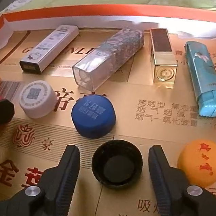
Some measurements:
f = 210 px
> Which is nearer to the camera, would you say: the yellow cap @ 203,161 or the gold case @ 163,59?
the yellow cap
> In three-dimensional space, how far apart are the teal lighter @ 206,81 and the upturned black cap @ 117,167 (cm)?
around 9.1 cm
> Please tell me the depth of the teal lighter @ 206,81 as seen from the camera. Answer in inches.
around 5.9 in
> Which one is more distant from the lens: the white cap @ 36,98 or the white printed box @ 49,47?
the white printed box
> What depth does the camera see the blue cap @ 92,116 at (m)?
around 0.134 m
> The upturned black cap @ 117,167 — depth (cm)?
around 12.4 cm
